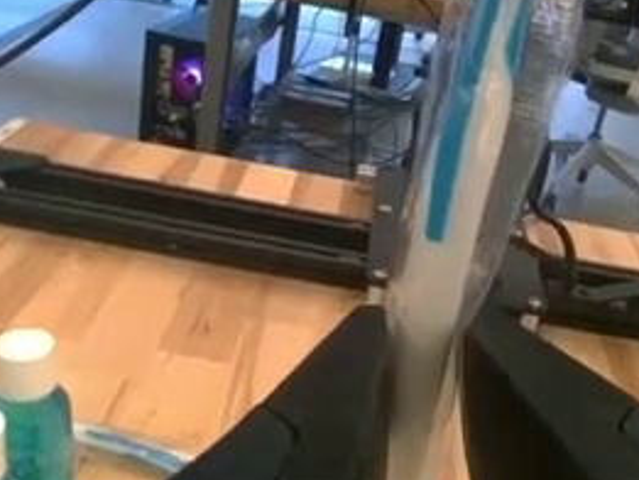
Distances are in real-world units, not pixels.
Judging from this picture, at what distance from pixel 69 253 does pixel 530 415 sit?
0.512 m

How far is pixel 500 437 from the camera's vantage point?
0.278 ft

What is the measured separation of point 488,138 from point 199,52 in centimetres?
234.1

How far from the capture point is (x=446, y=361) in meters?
0.099

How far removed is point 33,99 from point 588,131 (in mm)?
2255

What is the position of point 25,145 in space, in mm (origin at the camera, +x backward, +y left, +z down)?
(-673, 246, -80)

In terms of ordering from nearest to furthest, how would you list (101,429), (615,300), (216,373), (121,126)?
1. (101,429)
2. (216,373)
3. (615,300)
4. (121,126)

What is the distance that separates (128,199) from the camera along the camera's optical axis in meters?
0.607

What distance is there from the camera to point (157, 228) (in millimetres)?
570

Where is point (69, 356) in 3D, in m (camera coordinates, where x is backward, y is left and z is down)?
(-0.458, 0.140, 0.065)

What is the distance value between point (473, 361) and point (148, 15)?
434.0cm

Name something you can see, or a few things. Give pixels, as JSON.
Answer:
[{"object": "wrapped toothbrush", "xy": [488, 67]}]

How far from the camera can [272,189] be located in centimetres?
68.6

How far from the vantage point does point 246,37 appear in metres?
2.378

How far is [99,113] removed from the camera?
2.873 meters

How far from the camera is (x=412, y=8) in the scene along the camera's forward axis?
64.81 inches

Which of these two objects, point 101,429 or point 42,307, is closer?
point 101,429

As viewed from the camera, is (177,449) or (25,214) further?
(25,214)
